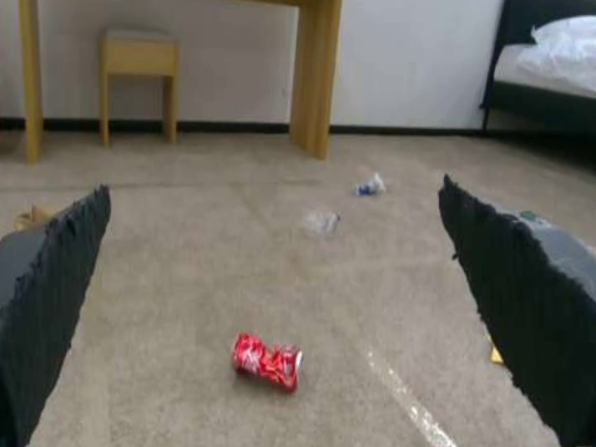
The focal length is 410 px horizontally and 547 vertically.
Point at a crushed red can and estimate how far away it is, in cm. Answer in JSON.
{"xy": [265, 360], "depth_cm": 74.8}
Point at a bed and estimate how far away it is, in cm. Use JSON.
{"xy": [569, 78], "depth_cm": 251.3}
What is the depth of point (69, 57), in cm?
202.1
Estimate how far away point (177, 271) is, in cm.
106.7
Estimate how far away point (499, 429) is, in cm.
72.5
